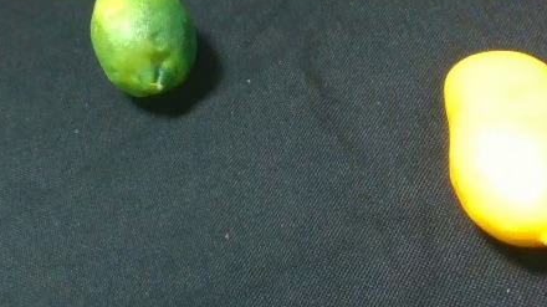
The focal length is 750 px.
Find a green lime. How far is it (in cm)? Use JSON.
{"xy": [142, 35], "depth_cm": 34.9}
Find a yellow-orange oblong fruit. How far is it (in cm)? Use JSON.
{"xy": [517, 146], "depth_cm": 28.0}
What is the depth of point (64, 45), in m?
0.42
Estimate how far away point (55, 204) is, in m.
0.37
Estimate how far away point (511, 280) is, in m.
0.29
